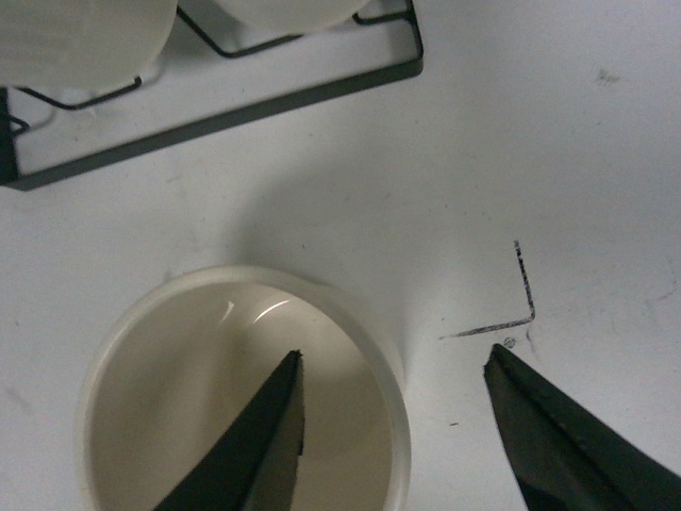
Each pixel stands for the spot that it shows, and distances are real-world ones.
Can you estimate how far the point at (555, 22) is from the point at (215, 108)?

approx. 16.5 cm

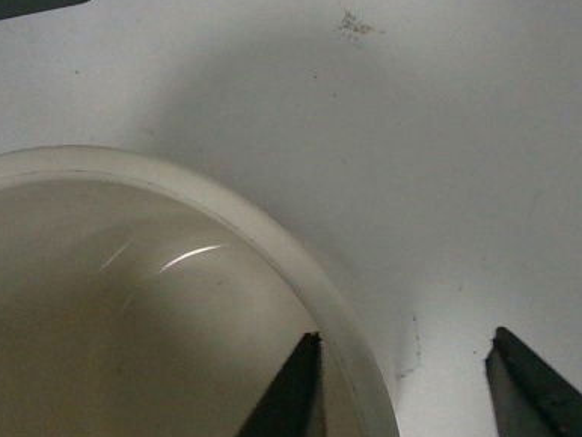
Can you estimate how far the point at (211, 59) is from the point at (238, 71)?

approx. 0.9 cm

